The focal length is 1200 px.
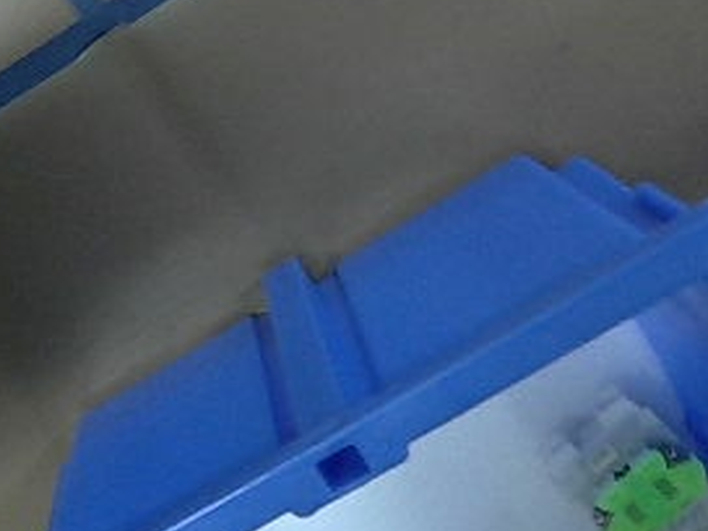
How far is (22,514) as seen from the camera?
0.415 meters

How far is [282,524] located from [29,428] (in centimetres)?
9.2

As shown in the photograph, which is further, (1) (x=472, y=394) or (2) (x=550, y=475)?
(2) (x=550, y=475)

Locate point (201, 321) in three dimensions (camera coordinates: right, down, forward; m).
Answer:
(-0.051, 0.019, 0.403)

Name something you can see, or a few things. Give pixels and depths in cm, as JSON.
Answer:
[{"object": "button box", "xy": [386, 449], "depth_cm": 27.6}]

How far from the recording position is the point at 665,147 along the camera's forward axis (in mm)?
406

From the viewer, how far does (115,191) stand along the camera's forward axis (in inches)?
15.21

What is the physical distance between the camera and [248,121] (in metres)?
0.385

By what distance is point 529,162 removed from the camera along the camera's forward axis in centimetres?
39.0

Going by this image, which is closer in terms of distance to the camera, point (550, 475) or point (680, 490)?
point (680, 490)

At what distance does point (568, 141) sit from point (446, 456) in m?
0.111

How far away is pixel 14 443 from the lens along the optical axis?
0.407 meters

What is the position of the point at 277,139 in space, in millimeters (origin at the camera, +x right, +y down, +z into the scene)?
(-25, -41, 388)

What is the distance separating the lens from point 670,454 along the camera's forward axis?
401 mm

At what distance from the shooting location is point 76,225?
388 millimetres

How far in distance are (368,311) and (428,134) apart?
74mm

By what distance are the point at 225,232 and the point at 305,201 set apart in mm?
28
